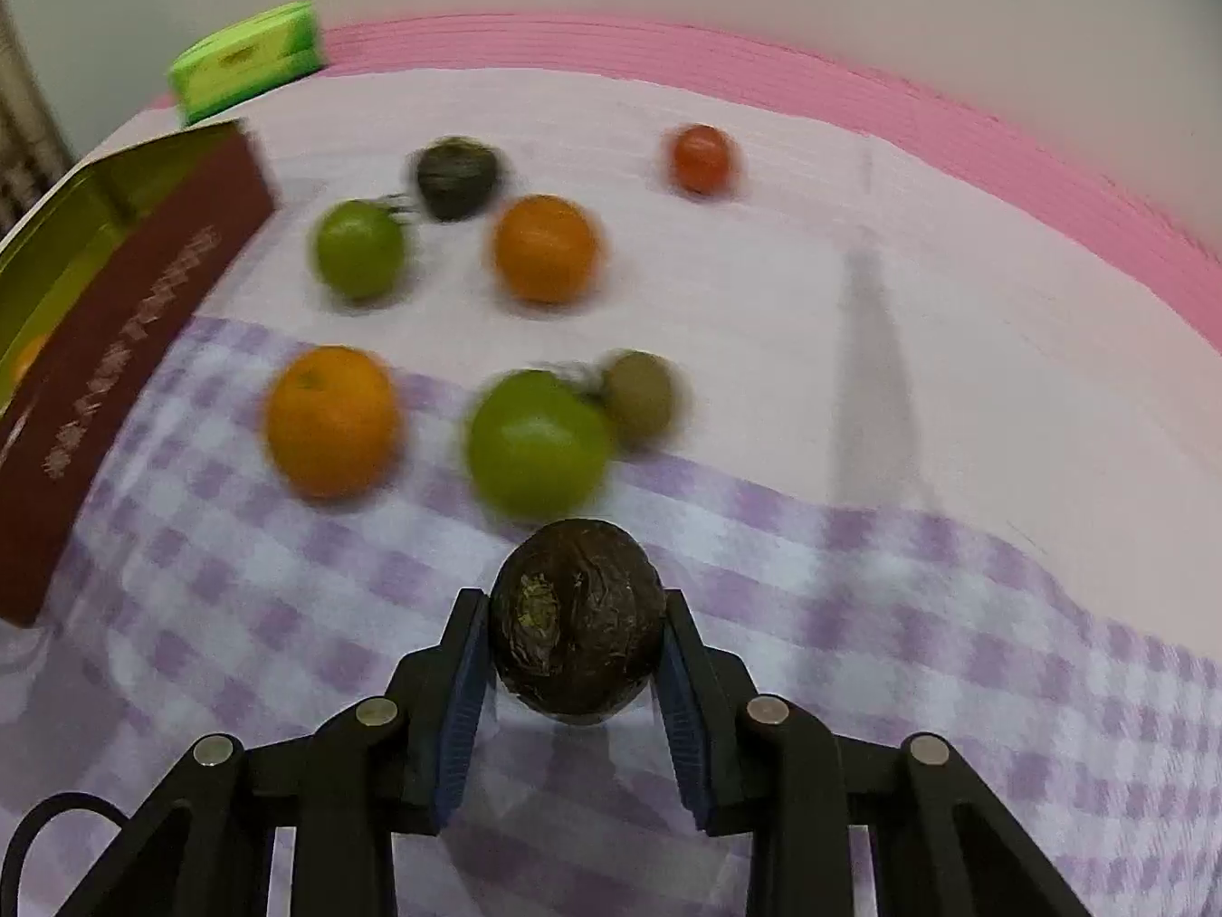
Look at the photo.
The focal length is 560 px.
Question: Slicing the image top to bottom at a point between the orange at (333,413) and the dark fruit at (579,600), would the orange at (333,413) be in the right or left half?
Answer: Left.

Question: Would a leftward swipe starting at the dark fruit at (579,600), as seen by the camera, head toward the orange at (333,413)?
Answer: Yes.

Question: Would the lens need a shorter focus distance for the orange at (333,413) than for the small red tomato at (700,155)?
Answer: Yes.

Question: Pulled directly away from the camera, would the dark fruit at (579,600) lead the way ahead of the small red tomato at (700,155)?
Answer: No.

